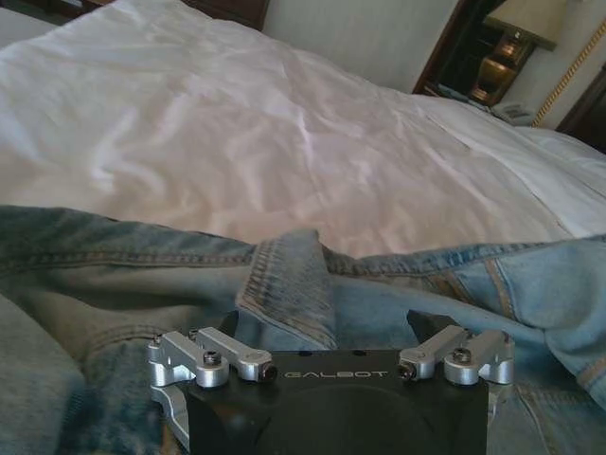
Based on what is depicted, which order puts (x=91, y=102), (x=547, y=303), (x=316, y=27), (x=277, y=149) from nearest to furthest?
(x=547, y=303) → (x=91, y=102) → (x=277, y=149) → (x=316, y=27)

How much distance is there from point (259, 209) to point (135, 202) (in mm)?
130

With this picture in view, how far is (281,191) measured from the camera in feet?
1.55

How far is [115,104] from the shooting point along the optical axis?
1.540 ft

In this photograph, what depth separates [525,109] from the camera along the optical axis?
2.04 meters

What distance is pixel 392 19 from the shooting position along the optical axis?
3.11 meters

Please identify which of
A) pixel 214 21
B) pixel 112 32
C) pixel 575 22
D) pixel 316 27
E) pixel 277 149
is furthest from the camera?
pixel 316 27

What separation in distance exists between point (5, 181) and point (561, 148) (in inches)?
71.60

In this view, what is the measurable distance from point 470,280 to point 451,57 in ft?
11.23

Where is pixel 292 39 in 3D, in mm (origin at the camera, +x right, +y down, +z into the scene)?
(-103, -1588, 3055)

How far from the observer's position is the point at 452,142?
3.525 ft

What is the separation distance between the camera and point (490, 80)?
2212 mm

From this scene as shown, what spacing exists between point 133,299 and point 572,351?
1.169ft

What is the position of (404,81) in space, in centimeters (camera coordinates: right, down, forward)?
(92.6, -139.0, 343.6)

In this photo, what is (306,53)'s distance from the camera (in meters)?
1.33

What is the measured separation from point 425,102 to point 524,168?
2.003 feet

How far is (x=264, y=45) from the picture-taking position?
1.14 m

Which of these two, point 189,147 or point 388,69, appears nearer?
point 189,147

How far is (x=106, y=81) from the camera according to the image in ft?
1.69

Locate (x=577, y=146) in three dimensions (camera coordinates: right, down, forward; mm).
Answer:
(1166, -367, 1583)

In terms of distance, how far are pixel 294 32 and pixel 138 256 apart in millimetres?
3253

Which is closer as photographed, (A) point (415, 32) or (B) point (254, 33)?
(B) point (254, 33)

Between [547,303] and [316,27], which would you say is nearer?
[547,303]
